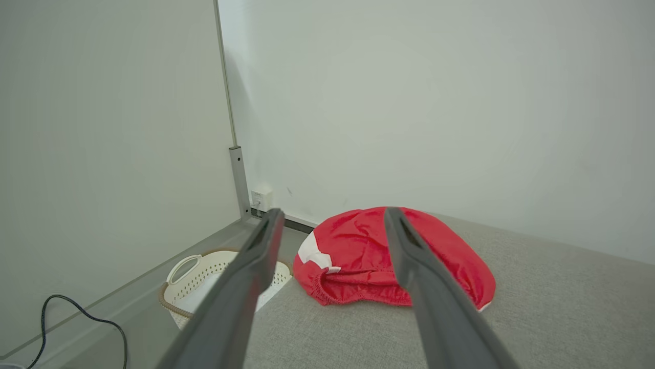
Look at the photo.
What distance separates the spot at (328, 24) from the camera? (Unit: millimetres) Approximately 690 millimetres.
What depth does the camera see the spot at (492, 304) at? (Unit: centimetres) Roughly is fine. Approximately 26 centimetres.
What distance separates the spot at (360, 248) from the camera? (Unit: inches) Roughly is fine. Approximately 14 inches.
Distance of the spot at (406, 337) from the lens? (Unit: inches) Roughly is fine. Approximately 9 inches.
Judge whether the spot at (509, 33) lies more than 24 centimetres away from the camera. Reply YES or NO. YES.
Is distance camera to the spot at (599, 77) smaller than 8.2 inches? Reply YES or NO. NO.
